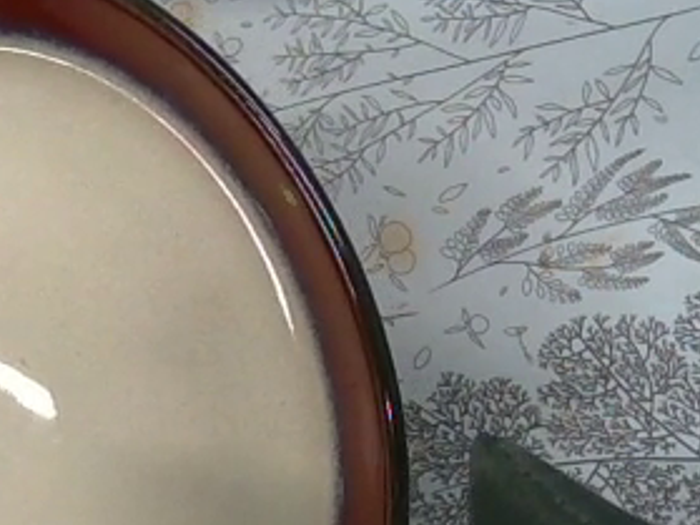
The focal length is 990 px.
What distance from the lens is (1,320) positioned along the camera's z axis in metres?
0.205

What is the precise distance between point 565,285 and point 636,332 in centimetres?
2.3

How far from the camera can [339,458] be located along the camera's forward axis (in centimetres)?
17.6

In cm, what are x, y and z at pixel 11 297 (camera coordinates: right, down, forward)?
(-7.2, 0.7, 20.3)

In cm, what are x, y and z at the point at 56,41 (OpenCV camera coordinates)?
(-6.0, -4.5, 19.8)

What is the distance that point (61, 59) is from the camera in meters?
0.199

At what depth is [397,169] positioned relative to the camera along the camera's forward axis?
1.002 feet

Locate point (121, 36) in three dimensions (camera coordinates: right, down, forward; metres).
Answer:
(-0.043, -0.042, 0.185)

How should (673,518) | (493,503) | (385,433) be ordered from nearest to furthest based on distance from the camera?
(493,503)
(385,433)
(673,518)

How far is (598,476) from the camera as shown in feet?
0.920

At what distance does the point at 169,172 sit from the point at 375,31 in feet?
0.451

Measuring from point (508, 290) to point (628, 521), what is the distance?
18.4 cm

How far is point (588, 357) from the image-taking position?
11.12 inches

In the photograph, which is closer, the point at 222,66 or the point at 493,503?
the point at 493,503

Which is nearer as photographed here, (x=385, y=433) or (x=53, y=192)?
(x=385, y=433)

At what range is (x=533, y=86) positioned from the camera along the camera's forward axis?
29.1 cm

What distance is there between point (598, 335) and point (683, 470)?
4.2 centimetres

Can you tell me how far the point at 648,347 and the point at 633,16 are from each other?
90mm

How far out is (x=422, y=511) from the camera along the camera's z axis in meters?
0.299

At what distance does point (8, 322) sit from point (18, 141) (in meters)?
0.038

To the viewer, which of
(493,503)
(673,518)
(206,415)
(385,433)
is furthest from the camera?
(673,518)

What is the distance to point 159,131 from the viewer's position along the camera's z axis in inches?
7.51

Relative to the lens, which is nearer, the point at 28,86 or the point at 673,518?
the point at 28,86
